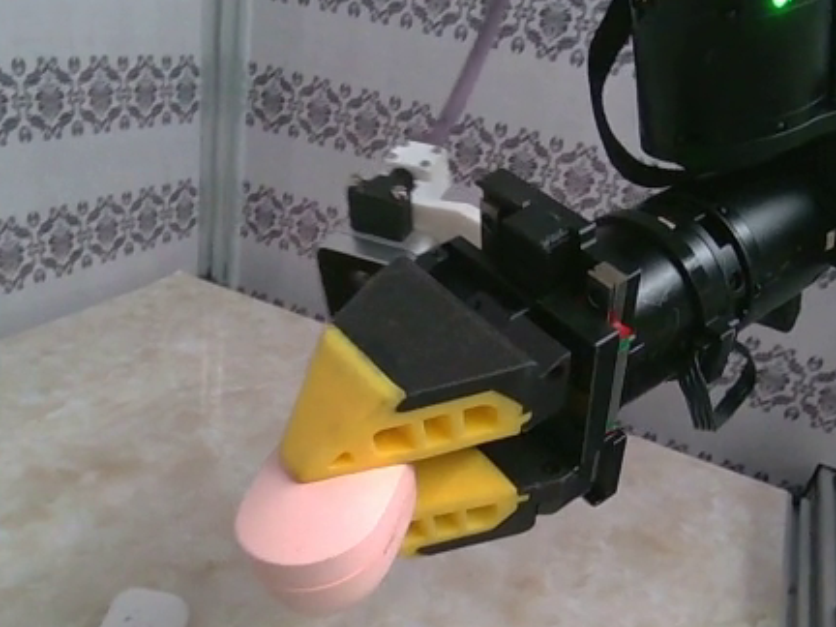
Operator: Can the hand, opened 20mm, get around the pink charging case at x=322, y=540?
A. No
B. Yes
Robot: A.
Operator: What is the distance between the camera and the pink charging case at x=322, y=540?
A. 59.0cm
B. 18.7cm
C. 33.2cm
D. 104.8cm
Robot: B.
